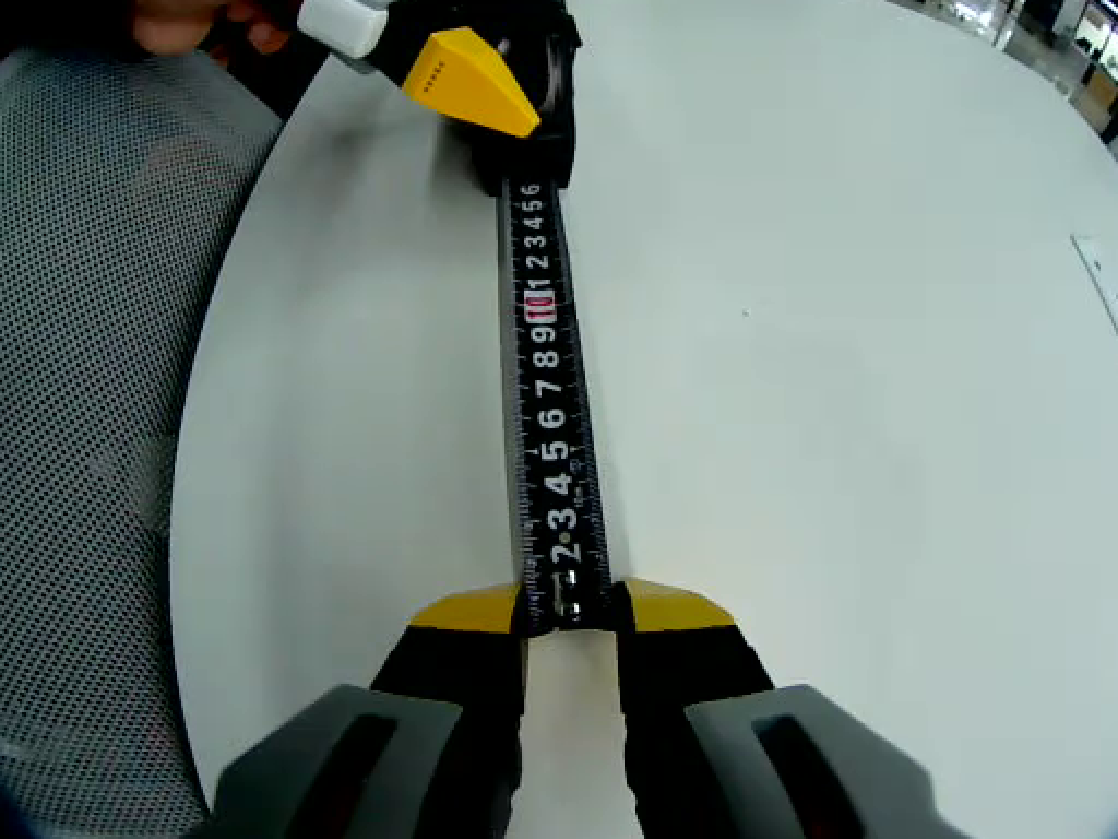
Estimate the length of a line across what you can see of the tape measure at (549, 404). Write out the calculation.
True span ≈ 2.2 cm
Edges: (507, 409), (585, 401)
Apparent span = √((585 - 507)² + (409 - 401)²) = 78 px
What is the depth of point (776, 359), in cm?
15.4
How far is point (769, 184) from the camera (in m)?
0.192
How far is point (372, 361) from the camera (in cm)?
16.4
